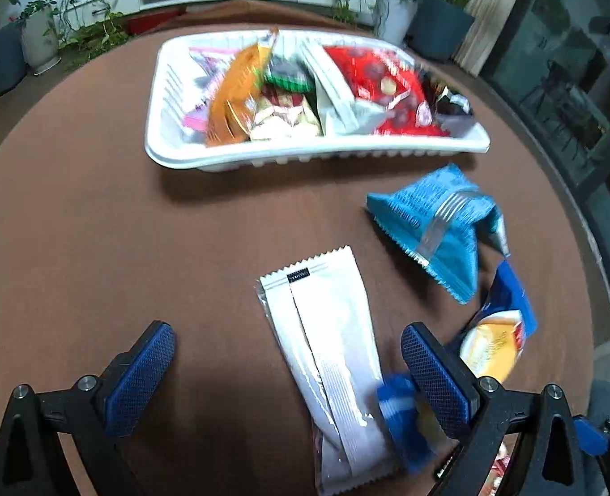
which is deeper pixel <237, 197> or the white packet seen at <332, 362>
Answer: pixel <237, 197>
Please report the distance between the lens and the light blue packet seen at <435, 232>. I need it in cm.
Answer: ~13.7 centimetres
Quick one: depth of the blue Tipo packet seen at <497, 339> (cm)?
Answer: ~12.6 centimetres
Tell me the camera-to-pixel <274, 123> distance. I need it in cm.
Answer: ~18.5 centimetres
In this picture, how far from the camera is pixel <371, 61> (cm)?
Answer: ~20.8 centimetres
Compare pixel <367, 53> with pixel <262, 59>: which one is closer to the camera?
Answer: pixel <262, 59>
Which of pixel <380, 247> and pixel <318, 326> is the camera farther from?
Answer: pixel <380, 247>
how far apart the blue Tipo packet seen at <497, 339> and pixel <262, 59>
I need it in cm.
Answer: ~24.5 centimetres
